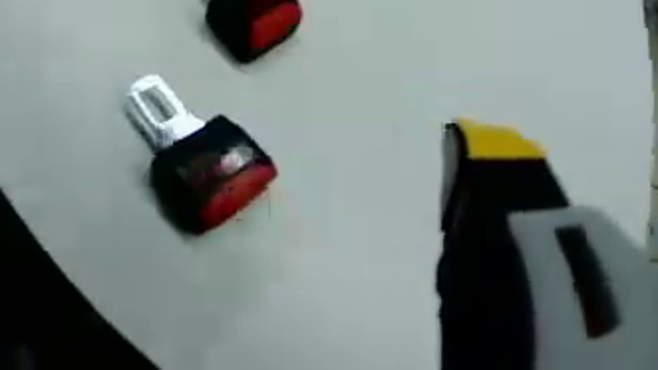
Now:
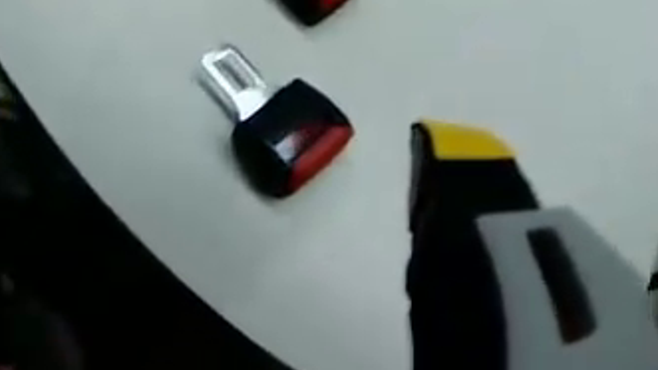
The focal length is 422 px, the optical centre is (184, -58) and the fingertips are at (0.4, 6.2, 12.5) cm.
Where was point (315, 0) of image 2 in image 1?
[251, 38]
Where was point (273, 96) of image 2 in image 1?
[194, 131]
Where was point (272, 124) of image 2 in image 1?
[191, 159]
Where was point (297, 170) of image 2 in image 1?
[214, 207]
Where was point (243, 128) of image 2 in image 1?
[161, 161]
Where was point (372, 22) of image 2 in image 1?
[312, 59]
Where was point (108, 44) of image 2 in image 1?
[43, 70]
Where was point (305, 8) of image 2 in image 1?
[240, 45]
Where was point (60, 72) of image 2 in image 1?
out of view
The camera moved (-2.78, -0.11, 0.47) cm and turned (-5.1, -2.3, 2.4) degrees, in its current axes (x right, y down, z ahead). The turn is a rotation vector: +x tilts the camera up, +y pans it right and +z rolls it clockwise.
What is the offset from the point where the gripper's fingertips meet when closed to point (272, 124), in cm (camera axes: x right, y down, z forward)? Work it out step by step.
Match in image 1: (191, 159)
Lens distortion: too large to triangulate
Estimated depth ≈ 18.5 cm
Right of the camera ≈ 4.2 cm
Down from the camera ≈ 8.7 cm
From the fingertips = (right, down, depth) - fingertips = (4.2, 8.7, 18.5) - (0.4, 6.2, 12.5) = (3.8, 2.5, 6.0) cm
Is that point where the fingertips would close? no
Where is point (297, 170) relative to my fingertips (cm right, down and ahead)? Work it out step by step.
Match in image 1: (214, 207)
Lens distortion: too large to triangulate
Estimated depth ≈ 16.9 cm
Right of the camera ≈ 5.2 cm
Down from the camera ≈ 10.5 cm
From the fingertips = (right, down, depth) - fingertips = (5.2, 10.5, 16.9) - (0.4, 6.2, 12.5) = (4.8, 4.3, 4.4) cm
Is that point where the fingertips would close? no
